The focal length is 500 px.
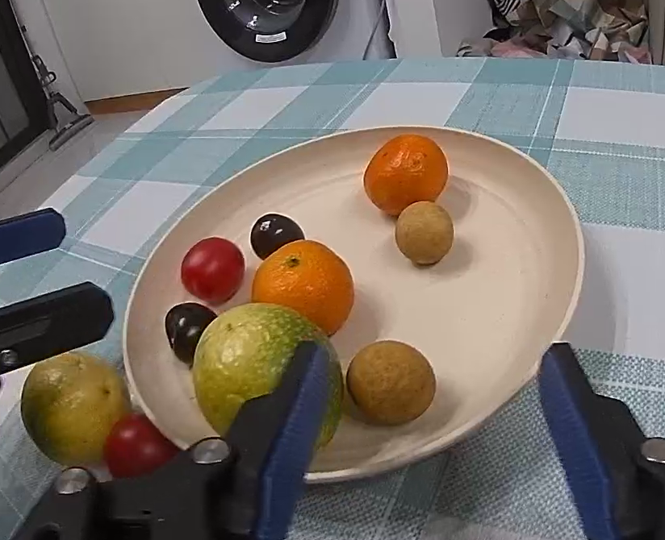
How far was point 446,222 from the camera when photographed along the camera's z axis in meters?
0.201

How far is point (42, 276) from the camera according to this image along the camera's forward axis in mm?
320

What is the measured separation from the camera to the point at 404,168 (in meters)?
0.220

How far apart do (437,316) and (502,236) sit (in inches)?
1.95

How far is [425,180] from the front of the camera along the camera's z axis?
0.221 metres

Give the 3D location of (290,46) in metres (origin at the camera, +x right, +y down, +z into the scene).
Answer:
(-0.131, -0.582, 1.213)

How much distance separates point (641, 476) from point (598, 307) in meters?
0.122

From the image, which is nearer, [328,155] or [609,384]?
[609,384]

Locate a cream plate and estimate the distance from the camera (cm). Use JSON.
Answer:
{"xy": [491, 259], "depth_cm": 20.4}

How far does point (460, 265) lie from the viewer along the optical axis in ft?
0.681

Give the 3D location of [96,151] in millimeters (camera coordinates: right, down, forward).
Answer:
(-1006, -462, 1864)

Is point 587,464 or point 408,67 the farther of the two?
point 408,67

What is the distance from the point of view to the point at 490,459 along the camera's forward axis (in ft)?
0.482

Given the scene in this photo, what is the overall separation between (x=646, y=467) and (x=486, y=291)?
5.15 inches

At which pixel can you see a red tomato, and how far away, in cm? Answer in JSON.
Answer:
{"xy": [135, 444], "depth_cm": 16.0}

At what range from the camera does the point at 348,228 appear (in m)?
0.246

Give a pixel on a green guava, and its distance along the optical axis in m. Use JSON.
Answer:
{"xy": [248, 370], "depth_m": 0.140}

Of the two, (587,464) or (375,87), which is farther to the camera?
(375,87)

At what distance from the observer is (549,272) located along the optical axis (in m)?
0.178

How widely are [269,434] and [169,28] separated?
6.061ft
